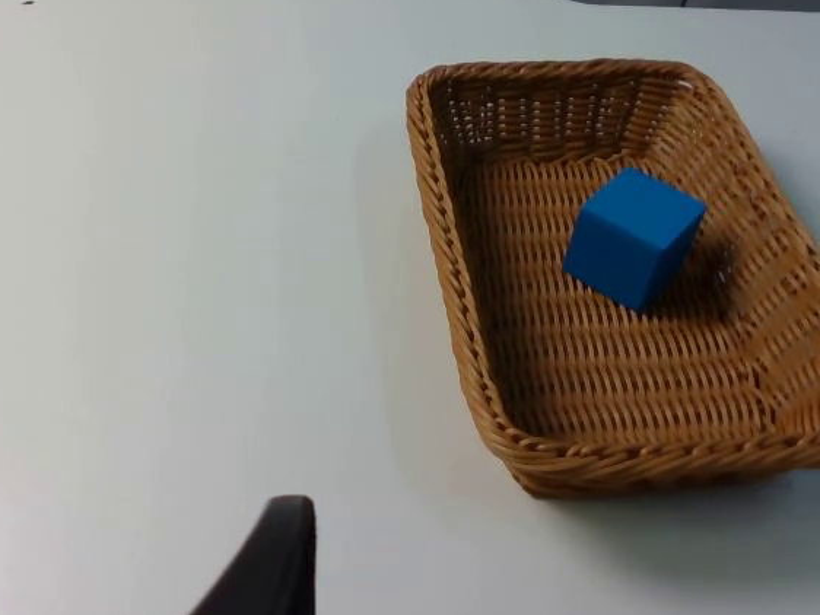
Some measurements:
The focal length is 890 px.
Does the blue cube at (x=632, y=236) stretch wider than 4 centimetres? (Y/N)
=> Y
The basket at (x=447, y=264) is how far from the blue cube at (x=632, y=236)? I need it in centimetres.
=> about 10.2 centimetres
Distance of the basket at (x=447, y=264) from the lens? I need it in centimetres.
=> about 46.6 centimetres
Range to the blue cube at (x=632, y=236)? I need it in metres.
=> about 0.481 metres
